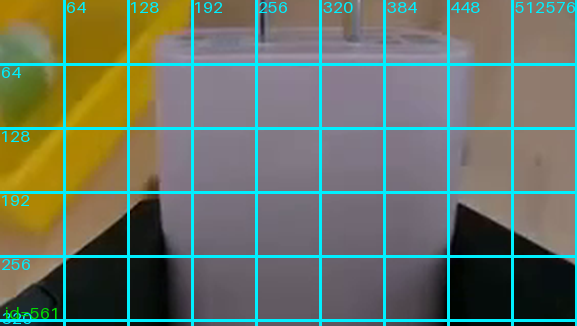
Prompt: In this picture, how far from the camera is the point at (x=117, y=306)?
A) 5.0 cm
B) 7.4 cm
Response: B

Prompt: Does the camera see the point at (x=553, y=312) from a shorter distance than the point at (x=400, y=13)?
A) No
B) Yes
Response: B

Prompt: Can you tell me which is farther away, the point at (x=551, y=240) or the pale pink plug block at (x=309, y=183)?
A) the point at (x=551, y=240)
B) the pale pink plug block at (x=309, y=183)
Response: A

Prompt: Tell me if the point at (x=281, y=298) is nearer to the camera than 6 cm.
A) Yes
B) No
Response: B

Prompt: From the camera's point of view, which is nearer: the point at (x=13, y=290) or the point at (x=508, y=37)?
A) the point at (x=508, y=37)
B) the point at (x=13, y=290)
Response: B

